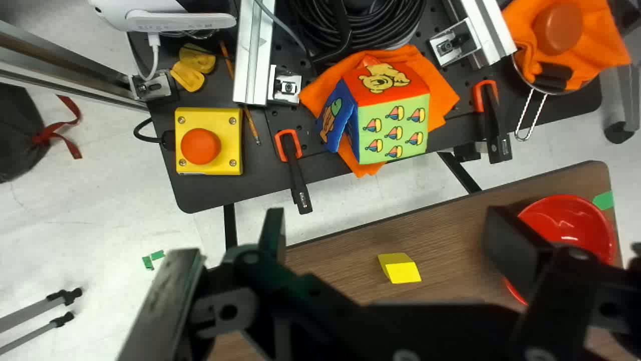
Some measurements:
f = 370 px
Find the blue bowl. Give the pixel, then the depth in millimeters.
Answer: Blue bowl not visible
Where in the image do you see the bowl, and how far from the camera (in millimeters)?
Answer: (576, 222), 518 millimetres
